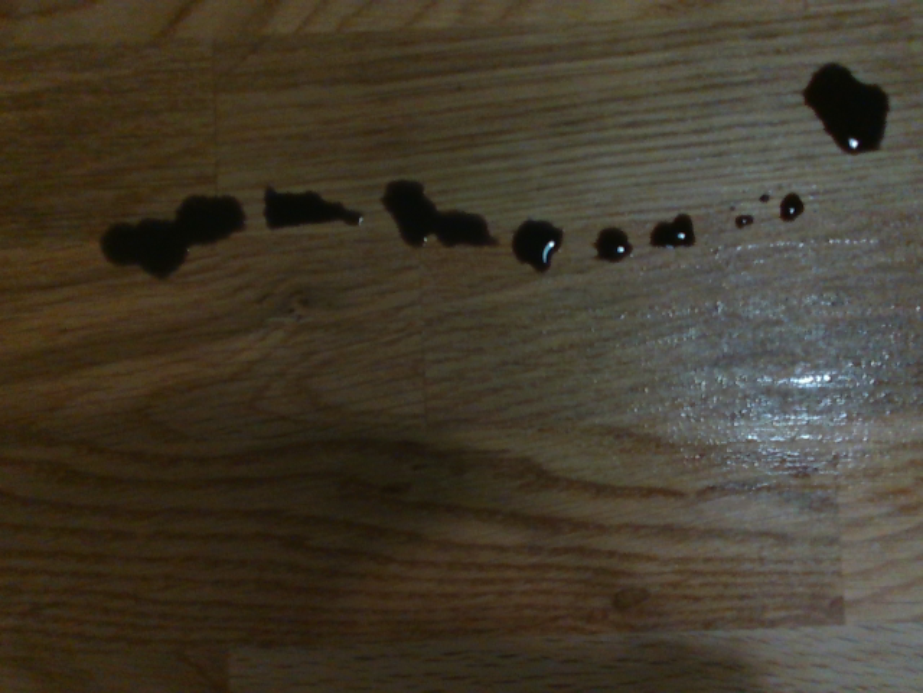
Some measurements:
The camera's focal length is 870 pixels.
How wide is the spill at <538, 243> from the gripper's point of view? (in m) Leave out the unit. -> 0.011
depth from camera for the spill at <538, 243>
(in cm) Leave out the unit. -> 20.7
